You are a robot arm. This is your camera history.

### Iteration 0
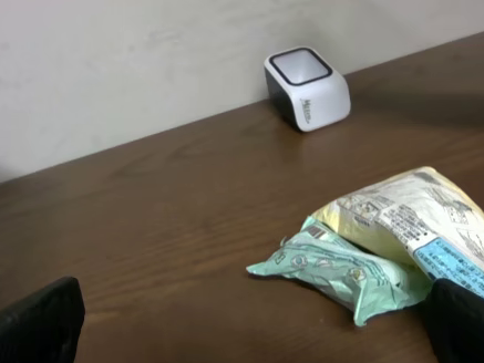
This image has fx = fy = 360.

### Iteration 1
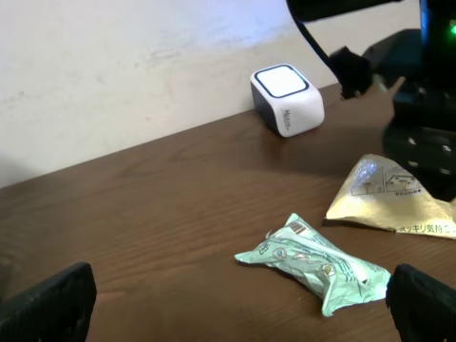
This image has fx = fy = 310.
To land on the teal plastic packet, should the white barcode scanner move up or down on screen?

down

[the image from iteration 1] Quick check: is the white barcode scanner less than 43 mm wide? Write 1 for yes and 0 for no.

0

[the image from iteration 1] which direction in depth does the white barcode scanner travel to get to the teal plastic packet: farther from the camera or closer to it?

closer

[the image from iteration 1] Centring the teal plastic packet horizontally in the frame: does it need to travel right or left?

left

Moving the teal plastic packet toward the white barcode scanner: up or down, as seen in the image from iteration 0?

up

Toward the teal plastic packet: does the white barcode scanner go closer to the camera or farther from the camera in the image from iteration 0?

closer

